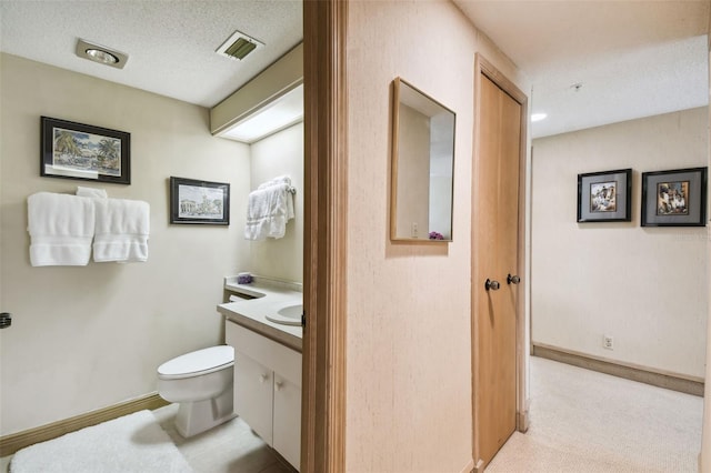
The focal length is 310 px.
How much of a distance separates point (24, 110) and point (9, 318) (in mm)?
1229

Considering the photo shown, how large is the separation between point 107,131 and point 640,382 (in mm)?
4635

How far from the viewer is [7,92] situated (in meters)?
1.81

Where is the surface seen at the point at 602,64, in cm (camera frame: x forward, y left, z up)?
(186, -148, 103)

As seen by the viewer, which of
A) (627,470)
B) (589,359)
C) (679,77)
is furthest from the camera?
(589,359)

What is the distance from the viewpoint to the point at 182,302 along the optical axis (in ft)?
8.11

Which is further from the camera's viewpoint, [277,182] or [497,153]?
[277,182]

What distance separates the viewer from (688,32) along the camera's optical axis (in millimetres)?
1554

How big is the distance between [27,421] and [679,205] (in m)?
4.77

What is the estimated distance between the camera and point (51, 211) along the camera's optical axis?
5.99 feet

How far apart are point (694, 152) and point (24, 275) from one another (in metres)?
4.75

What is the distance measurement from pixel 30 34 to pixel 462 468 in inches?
122

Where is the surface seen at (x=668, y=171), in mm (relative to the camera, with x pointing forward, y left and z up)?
(2514, -2532, 526)

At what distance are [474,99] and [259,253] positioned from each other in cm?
211

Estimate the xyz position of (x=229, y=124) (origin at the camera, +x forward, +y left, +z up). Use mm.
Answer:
(2365, 961, 851)

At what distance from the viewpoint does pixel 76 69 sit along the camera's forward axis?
6.52 ft

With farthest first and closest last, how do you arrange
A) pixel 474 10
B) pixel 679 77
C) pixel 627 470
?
pixel 679 77
pixel 627 470
pixel 474 10

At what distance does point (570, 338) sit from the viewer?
302 centimetres

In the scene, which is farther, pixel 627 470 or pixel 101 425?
pixel 101 425

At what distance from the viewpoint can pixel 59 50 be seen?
1777mm

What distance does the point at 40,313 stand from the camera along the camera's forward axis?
191 centimetres

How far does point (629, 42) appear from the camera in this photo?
1.64 metres
